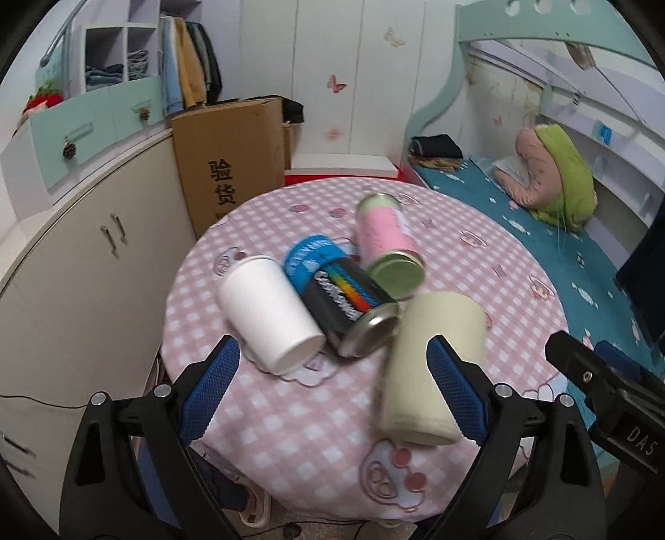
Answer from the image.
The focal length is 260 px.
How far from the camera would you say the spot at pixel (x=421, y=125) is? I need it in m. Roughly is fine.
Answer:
1.46
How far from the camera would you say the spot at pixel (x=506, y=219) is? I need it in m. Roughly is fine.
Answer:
1.03
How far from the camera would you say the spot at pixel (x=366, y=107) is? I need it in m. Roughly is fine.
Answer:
1.41
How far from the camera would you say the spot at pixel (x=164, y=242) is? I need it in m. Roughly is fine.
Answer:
0.91
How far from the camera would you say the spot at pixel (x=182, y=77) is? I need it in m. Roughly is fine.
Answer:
0.77
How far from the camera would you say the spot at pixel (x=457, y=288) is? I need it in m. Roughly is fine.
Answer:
0.29
